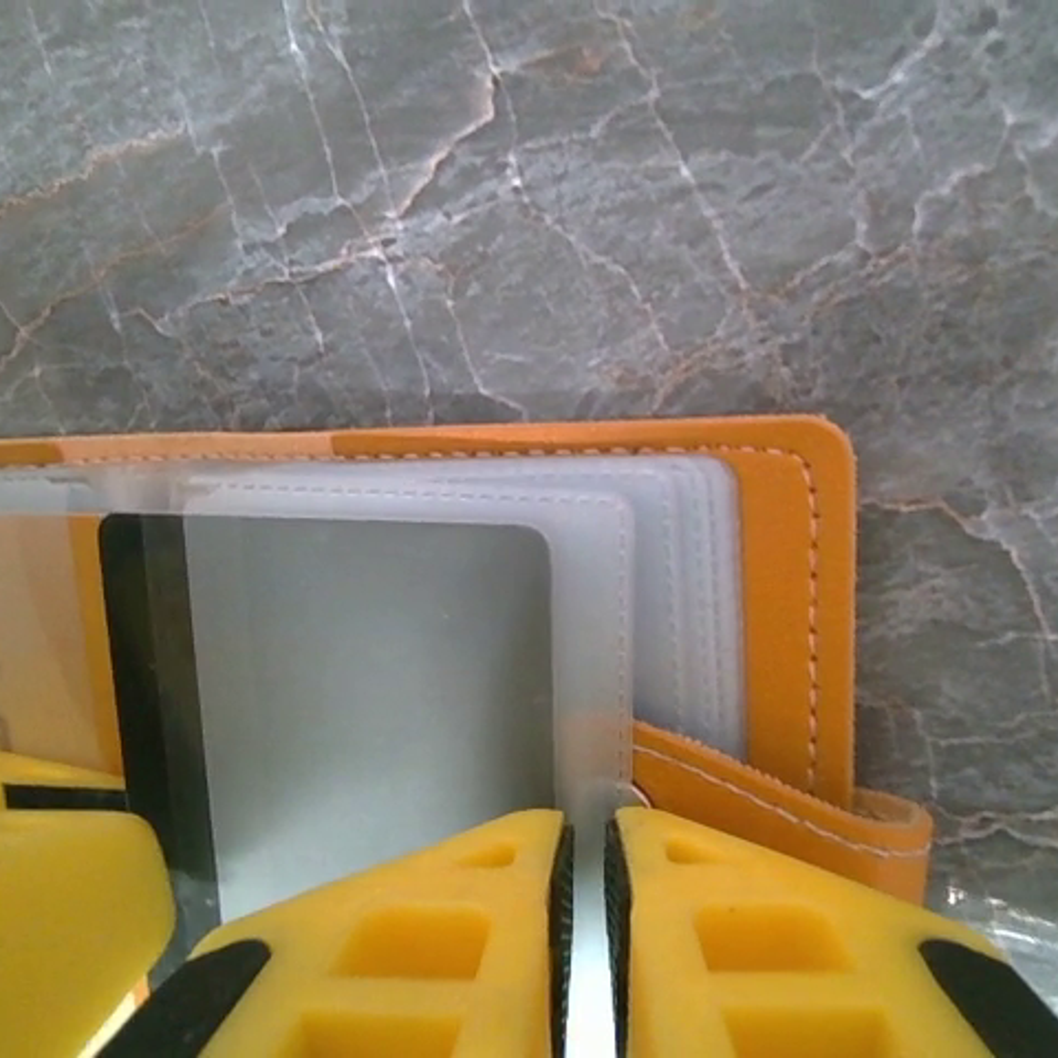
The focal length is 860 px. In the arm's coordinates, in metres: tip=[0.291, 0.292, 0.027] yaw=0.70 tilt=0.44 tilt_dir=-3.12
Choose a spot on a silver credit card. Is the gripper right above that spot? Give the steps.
Silver credit card: at (371, 706)
Going straight down, the gripper lands at: (594, 842)
Gap right in the image ≈ -0.027 m
Gap up in the image ≈ 0.012 m
Image right, in the arm's axes = (cos(yaw), sin(yaw)) = (cos(0.70), sin(0.70)) = (0.765, 0.644)
Image up, in the arm's axes = (-sin(yaw), cos(yaw)) = (-0.644, 0.765)
Move = gap right × image right + gap up × image up = -0.027 × (0.765, 0.644) + 0.012 × (-0.644, 0.765) = (-0.028, -0.008) m
New position = tip + move = (0.291, 0.292) + (-0.028, -0.008) = (0.263, 0.284) m
Length of the move = √((-0.028)² + (-0.008)²) = 0.029 m
Lined up (within 0.02 m)? 0.029 ≥ 0.02, so no
